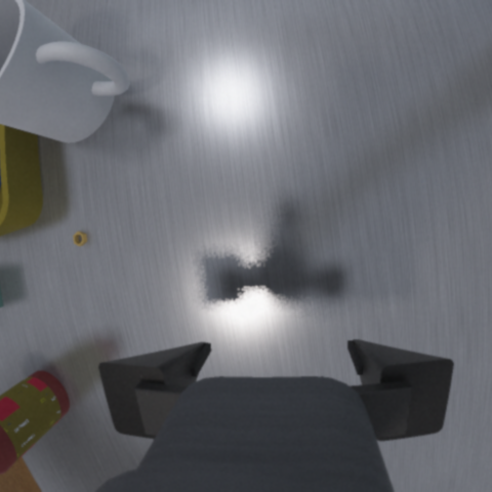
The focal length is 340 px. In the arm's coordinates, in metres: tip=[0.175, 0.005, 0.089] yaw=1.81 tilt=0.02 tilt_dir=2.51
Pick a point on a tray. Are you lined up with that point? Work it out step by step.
Tray: at (13, 182)
Spot straight below the gripper: (280, 315)
Error right in the picture ≈ -0.187 m
Error up in the picture ≈ 0.100 m
Picture right, in the arm's axes = (cos(yaw), sin(yaw)) = (cos(1.81), sin(1.81)) = (-0.237, 0.972)
Picture up, in the arm's axes = (-sin(yaw), cos(yaw)) = (-0.972, -0.237)
Move = error right × picture right + error up × picture up = -0.187 × (-0.237, 0.972) + 0.100 × (-0.972, -0.237) = (-0.053, -0.205) m
Target = tip + move = (0.175, 0.005) + (-0.053, -0.205) = (0.122, -0.200) m
Length of the move = √((-0.053)² + (-0.205)²) = 0.212 m
Lined up (within 0.02 m)? 0.212 ≥ 0.02, so no
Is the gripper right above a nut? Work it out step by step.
Nut: at (77, 238)
Spot straight below the gripper: (280, 315)
Error right in the picture ≈ -0.150 m
Error up in the picture ≈ 0.057 m
Picture right, in the arm's axes = (cos(yaw), sin(yaw)) = (cos(1.81), sin(1.81)) = (-0.237, 0.972)
Picture up, in the arm's axes = (-sin(yaw), cos(yaw)) = (-0.972, -0.237)
Move = error right × picture right + error up × picture up = -0.150 × (-0.237, 0.972) + 0.057 × (-0.972, -0.237) = (-0.020, -0.159) m
Target = tip + move = (0.175, 0.005) + (-0.020, -0.159) = (0.155, -0.154) m
Length of the move = √((-0.020)² + (-0.159)²) = 0.160 m
Lined up (within 0.02 m)? 0.160 ≥ 0.02, so no
